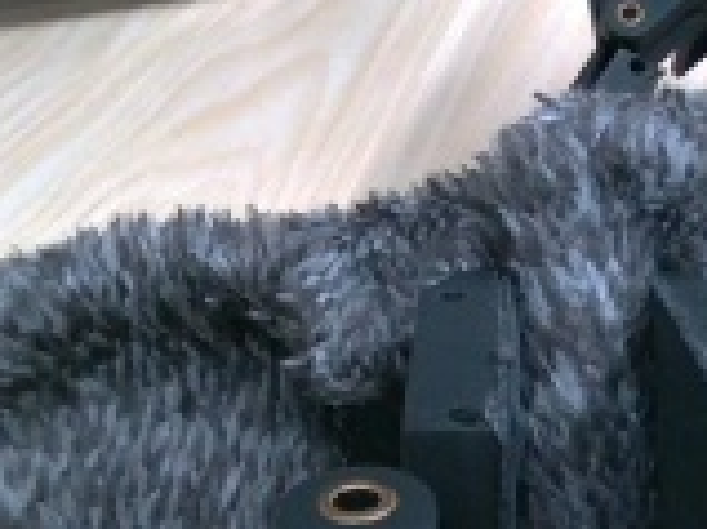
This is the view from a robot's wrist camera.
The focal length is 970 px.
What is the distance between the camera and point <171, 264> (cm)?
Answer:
11.9 centimeters
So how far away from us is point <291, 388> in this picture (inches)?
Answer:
4.6 inches
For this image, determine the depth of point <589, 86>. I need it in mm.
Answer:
175 millimeters
